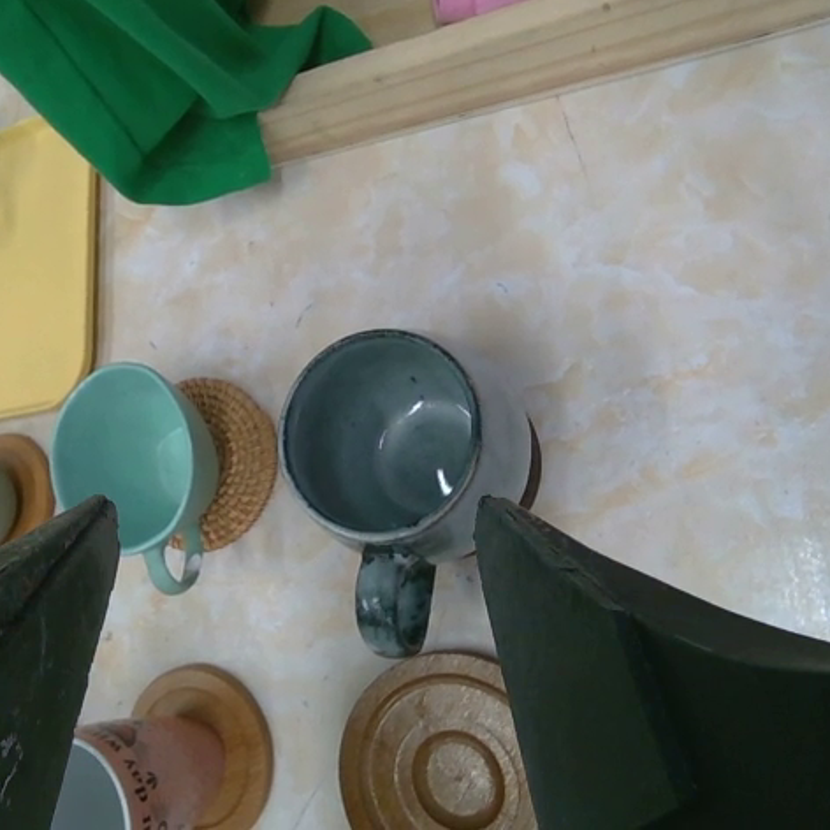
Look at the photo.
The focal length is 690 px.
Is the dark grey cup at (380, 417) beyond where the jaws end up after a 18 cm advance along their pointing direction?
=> No
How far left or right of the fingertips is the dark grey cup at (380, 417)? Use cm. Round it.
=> 4 cm right, approximately.
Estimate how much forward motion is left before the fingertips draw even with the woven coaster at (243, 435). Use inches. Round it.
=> Something like 6 in.
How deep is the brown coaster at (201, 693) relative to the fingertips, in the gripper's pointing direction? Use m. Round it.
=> Roughly 0.04 m ahead of the tips.
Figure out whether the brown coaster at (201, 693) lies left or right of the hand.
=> I'm going with left.
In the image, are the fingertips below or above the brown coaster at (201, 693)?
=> The fingertips appear above the brown coaster at (201, 693) in the image.
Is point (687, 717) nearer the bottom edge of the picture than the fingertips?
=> Yes.
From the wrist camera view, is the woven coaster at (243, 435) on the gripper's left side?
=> Yes
